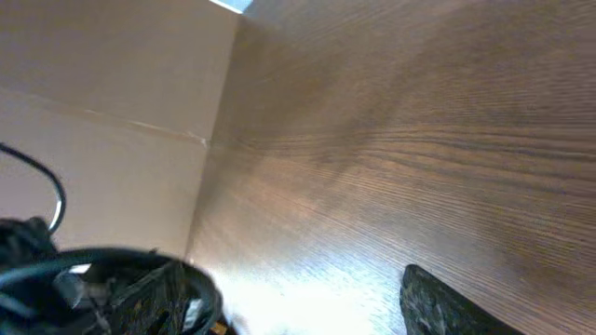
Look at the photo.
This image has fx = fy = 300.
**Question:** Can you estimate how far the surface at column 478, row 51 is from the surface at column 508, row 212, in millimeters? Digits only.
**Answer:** 123

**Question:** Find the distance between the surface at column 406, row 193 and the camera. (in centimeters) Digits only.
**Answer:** 25.8

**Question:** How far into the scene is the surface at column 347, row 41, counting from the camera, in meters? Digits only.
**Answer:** 0.386

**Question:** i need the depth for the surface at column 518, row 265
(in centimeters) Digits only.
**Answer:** 17.7

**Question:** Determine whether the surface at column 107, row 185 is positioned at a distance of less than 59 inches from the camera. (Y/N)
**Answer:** Y

